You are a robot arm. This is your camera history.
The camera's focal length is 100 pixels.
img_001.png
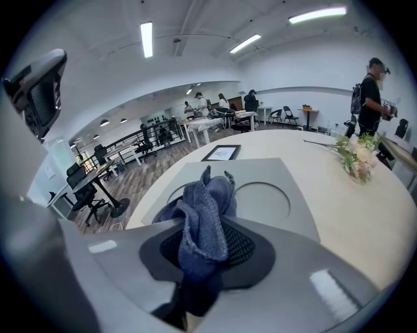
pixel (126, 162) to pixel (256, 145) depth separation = 266 cm.
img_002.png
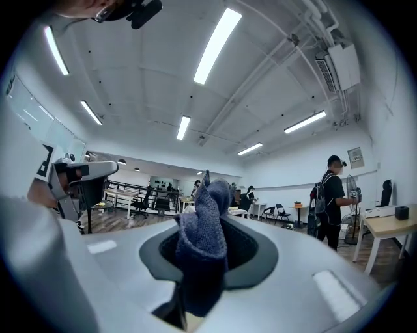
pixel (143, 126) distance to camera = 373 cm.
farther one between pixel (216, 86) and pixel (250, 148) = Pixel (250, 148).
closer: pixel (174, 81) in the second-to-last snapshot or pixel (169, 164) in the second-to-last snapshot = Pixel (169, 164) in the second-to-last snapshot.
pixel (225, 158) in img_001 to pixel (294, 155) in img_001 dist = 24 cm.
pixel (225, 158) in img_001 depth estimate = 33 cm.
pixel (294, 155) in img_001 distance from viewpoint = 27 cm.
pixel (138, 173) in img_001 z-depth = 219 cm.
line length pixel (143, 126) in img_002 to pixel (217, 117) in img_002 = 332 cm.
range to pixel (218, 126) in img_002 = 335 cm.
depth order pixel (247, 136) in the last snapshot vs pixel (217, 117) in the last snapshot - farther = Pixel (247, 136) in the last snapshot.
